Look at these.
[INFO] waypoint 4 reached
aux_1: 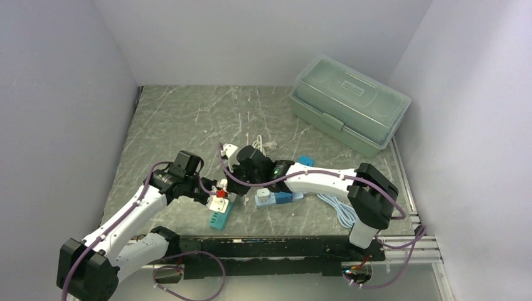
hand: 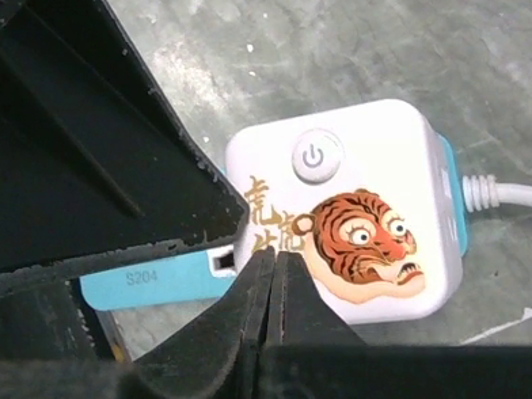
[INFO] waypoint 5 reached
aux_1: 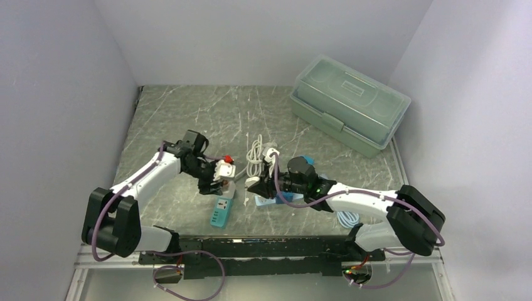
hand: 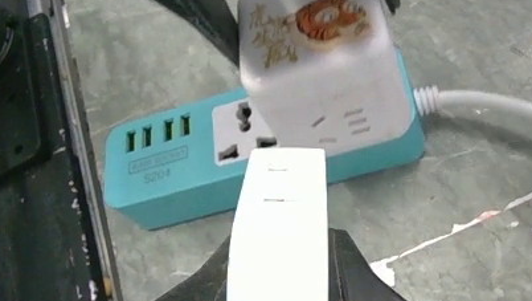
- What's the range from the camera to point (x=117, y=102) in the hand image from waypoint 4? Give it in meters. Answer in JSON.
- {"estimate_m": 0.130}
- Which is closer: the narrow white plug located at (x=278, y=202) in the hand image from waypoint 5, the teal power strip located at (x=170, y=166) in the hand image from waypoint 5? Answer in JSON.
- {"estimate": "narrow white plug"}
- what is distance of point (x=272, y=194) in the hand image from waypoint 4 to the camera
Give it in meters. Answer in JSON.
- {"estimate_m": 0.158}
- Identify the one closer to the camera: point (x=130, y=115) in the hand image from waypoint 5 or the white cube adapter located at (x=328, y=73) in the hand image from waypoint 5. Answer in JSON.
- {"estimate": "white cube adapter located at (x=328, y=73) in the hand image from waypoint 5"}
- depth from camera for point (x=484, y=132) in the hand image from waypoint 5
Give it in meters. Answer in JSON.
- {"estimate_m": 0.271}
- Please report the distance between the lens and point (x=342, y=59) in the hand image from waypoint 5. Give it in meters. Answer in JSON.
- {"estimate_m": 0.201}
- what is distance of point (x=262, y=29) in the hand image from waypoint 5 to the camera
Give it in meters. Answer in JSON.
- {"estimate_m": 0.216}
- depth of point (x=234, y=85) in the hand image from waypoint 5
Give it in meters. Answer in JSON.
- {"estimate_m": 0.335}
